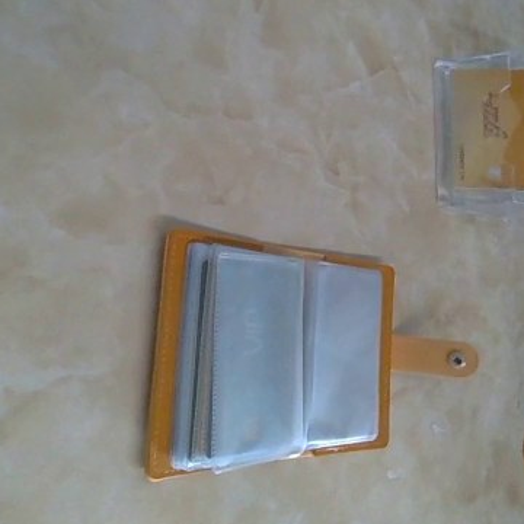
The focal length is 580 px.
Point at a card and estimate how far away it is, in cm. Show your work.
Location: (492, 114)
Edges: (490, 69), (496, 187)
Span in the image = √((496 - 490)² + (187 - 69)²) = 118 px
Actual span ≈ 8.3 cm
Depth = focal length × actual span / span in the image = 580 × 8.3 / 118 = 40.8 cm
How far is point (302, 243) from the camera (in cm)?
30.9
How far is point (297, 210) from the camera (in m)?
0.309
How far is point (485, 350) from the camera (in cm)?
41.8
